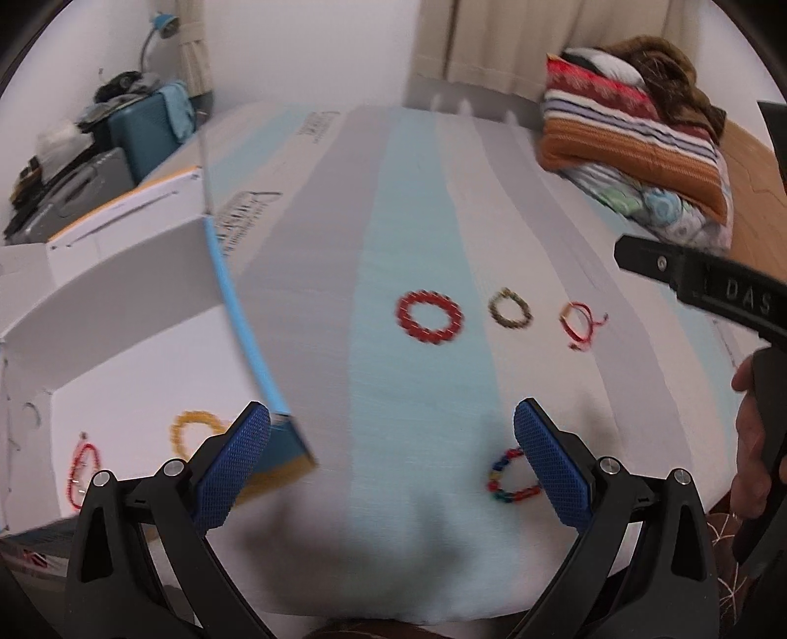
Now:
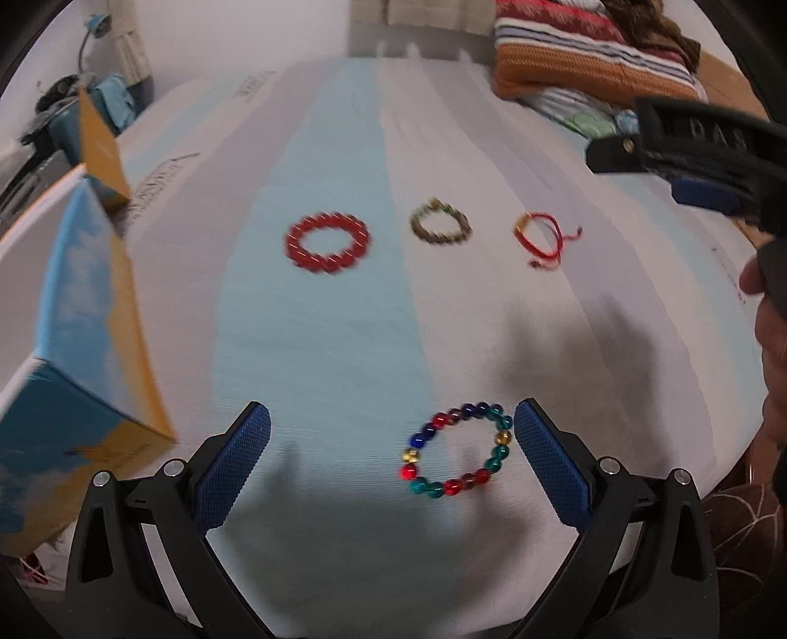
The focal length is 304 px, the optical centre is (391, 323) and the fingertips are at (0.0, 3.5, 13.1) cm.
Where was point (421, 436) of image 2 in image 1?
[500, 464]
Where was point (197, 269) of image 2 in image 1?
[318, 322]
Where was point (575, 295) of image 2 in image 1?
[599, 371]
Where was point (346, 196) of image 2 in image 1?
[438, 275]
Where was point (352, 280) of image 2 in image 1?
[452, 352]
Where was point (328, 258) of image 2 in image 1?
[434, 332]
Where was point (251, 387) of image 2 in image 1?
[382, 427]
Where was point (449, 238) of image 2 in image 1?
[517, 323]
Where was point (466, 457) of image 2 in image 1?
[526, 479]
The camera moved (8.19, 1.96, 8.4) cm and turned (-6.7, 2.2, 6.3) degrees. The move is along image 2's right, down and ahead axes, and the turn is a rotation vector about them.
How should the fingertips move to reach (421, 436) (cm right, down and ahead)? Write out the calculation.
In image 1: (500, 464)
Lens distortion: too large to triangulate
Estimated depth ≈ 16.8 cm
Right of the camera ≈ 1.7 cm
Down from the camera ≈ 6.6 cm
From the fingertips = (right, down, depth) − fingertips = (1.7, 6.6, 16.8) − (0.0, 3.5, 13.1) = (1.7, 3.1, 3.7) cm
Between the fingers? no
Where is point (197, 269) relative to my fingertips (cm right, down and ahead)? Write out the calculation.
In image 1: (318, 322)
Lens distortion: too large to triangulate
Estimated depth ≈ 22.9 cm
Right of the camera ≈ -17.4 cm
Down from the camera ≈ -4.9 cm
From the fingertips = (right, down, depth) − fingertips = (-17.4, -4.9, 22.9) − (0.0, 3.5, 13.1) = (-17.4, -8.4, 9.8) cm
Between the fingers? no
